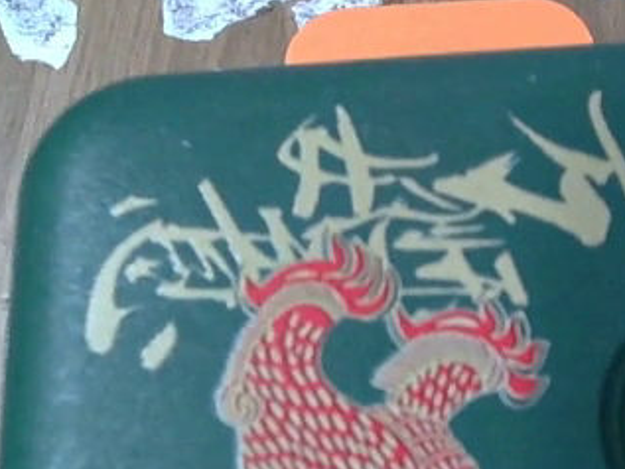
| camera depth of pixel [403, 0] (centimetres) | 16.2 |
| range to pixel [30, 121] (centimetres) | 16.2 |
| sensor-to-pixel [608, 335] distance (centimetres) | 4.3 |
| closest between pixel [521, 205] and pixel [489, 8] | pixel [521, 205] |
